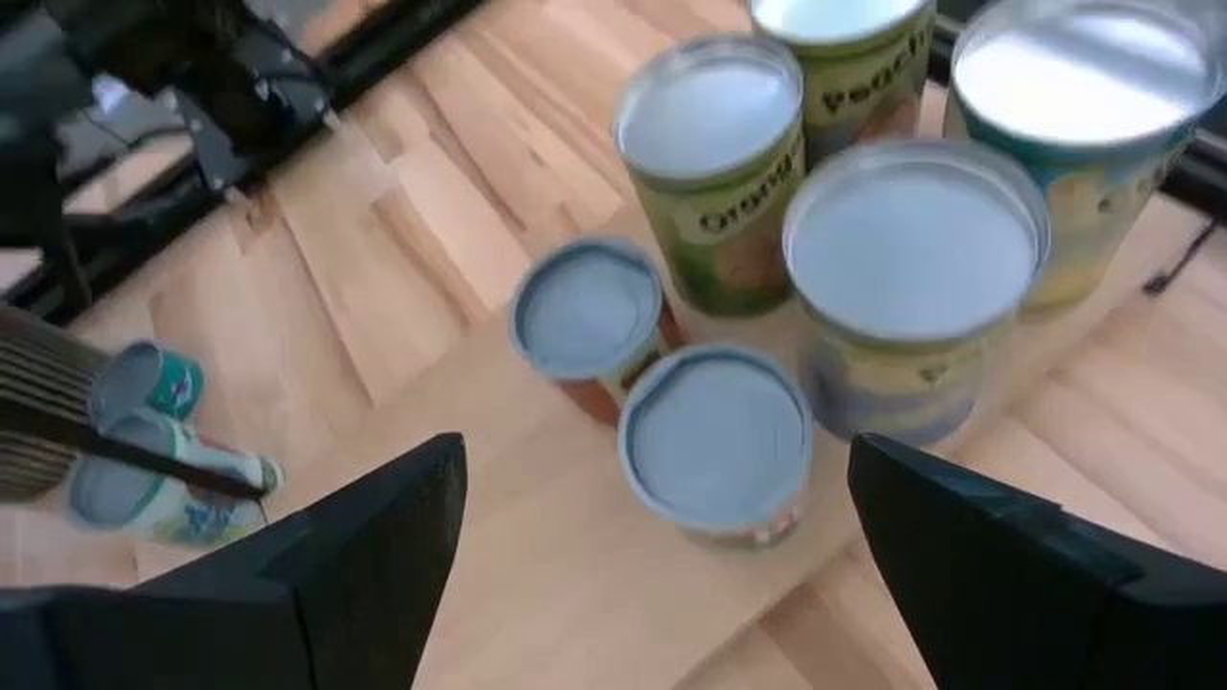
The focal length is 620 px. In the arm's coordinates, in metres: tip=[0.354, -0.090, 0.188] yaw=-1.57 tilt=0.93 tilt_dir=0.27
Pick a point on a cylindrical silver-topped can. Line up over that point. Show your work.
Cylindrical silver-topped can: pixel (1088, 77)
Going straight down, the gripper lands at: (768, 590)
Gap right in the image ≈ 0.118 m
Gap up in the image ≈ 0.121 m
Image right, in the arm's axes = (cos(yaw), sin(yaw)) = (cos(-1.57), sin(-1.57)) = (0.001, -1.000)
Image up, in the arm's axes = (-sin(yaw), cos(yaw)) = (1.000, 0.001)
Move = gap right × image right + gap up × image up = 0.118 × (0.001, -1.000) + 0.121 × (1.000, 0.001) = (0.121, -0.118) m
New position = tip + move = (0.354, -0.090) + (0.121, -0.118) = (0.475, -0.208) m
Distance to move = √(0.121² + (-0.118)²) = 0.169 m
Lined up to begin with (within 0.02 m)? 0.169 ≥ 0.02, so no
